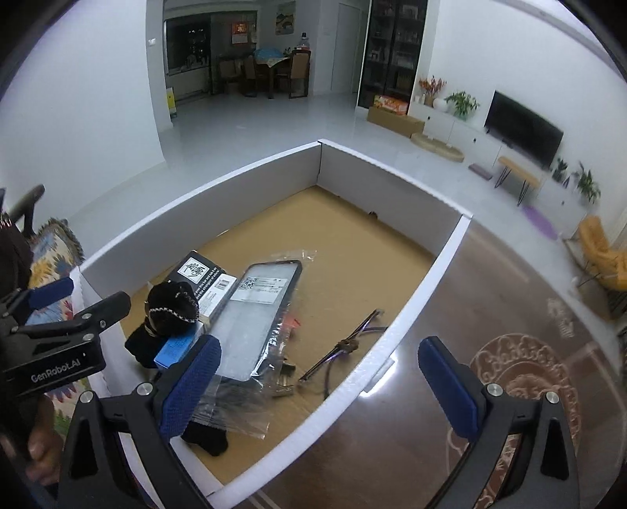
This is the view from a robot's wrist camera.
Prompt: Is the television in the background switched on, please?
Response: No, its screen is dark.

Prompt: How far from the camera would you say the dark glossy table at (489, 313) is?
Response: Roughly 0.33 meters.

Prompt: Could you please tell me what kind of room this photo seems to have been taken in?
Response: A bright, open living area

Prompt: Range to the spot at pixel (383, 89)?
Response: The camera is 2.55 meters from the spot at pixel (383, 89).

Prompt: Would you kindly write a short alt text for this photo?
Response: A gripper reaches towards an open white box holding a few small items, with a bright living area behind.

